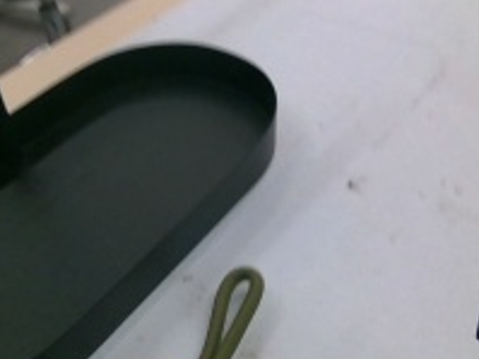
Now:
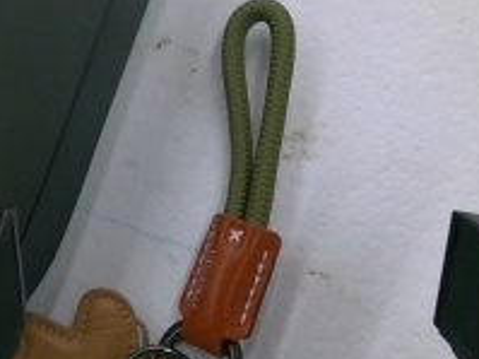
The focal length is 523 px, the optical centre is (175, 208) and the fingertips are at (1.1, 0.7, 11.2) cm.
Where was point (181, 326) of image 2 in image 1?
out of view
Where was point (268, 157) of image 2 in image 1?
[224, 353]
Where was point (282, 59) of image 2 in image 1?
[251, 301]
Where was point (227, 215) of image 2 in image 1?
out of view
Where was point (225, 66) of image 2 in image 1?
[216, 298]
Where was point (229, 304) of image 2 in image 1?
out of view
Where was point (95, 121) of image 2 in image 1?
[125, 306]
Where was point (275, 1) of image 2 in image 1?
[257, 270]
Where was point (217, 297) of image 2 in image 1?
out of view
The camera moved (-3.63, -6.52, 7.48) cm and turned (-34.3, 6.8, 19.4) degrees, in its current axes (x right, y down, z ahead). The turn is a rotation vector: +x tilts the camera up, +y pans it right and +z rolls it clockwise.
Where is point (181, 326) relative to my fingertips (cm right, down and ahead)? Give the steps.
Match in image 1: out of view, so can't triangulate
Depth by eye ~ 15.2 cm
Right of the camera = (x - centre x) * depth / focal length = (181 - 175) * 15.2 / 523 = 0.2 cm
Down from the camera = (y - centre y) * depth / focal length = (326 - 208) * 15.2 / 523 = 3.4 cm
From the fingertips = (right, down, depth) - fingertips = (0.2, 3.4, 15.2) - (1.1, 0.7, 11.2) = (-0.9, 2.7, 4.0) cm
Between the fingers? no
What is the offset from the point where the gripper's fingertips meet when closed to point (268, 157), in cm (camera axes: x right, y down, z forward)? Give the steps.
Match in image 1: (224, 353)
Lens distortion: small
Without the rotation = (224, 353) rotated by (34.3, -6.8, -19.4) degrees = (153, 21)
Parallax in y = 21 - 157 = -136 px
Pixels from centre = 21 - 208 = -187 px
Depth = (focal length * move down - pixels from centre * move ahead) / parallax = (523 * (-6.52) - (-187) * 7.48) / (-136) = (-3409.96 - (-1398.76)) / (-136) = -2011.2 / (-136) = 14.8 cm
Right of the camera = (x - centre x) * depth / focal length = (268 - 175) * 14.8 / 523 = 2.6 cm
Down from the camera = (y - centre y) * depth / focal length = (157 - 208) * 14.8 / 523 = -1.4 cm
From the fingertips = (right, down, depth) - fingertips = (2.6, -1.4, 14.8) - (1.1, 0.7, 11.2) = (1.5, -2.1, 3.6) cm
Between the fingers? no
